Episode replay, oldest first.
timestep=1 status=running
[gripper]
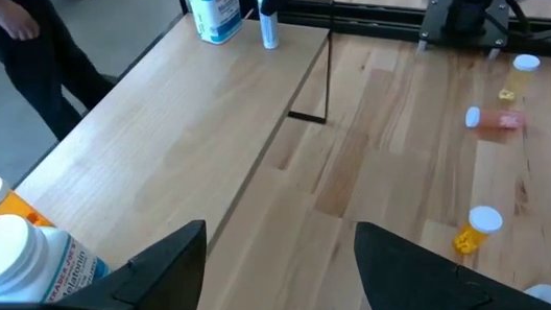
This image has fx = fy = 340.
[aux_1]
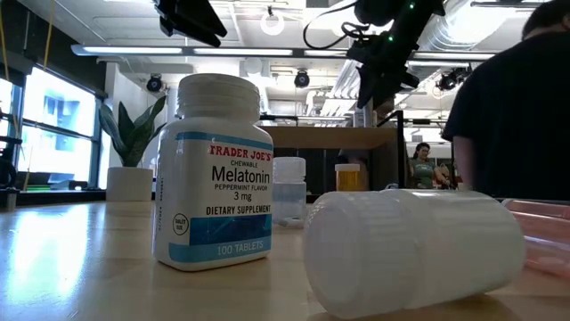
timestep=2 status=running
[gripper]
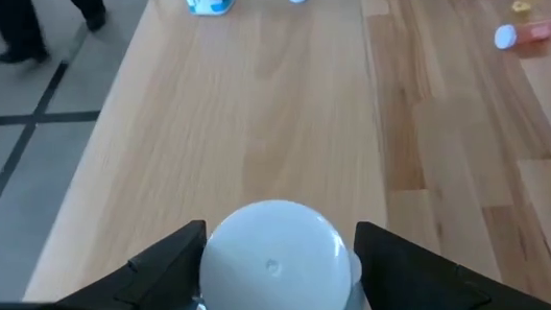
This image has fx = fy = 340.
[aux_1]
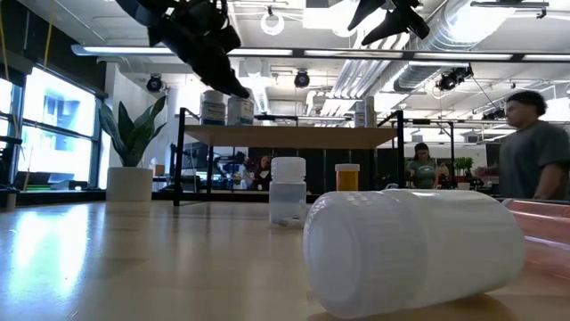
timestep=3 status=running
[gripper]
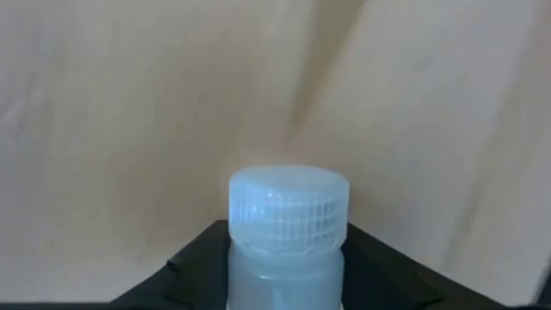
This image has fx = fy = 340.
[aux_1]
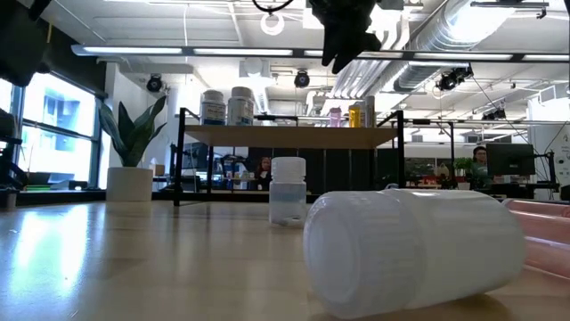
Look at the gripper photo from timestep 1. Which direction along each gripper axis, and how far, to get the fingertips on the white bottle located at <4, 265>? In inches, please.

5.2 in left, 1.5 in down, 1.6 in forward

